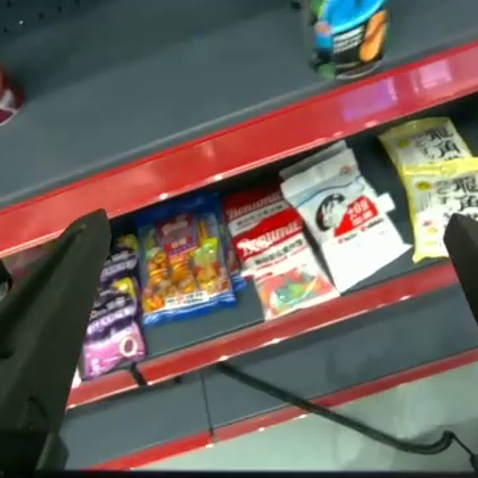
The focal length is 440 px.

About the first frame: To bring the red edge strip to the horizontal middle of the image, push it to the left.
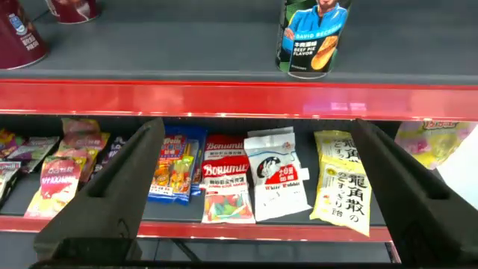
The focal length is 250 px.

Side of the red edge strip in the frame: left.
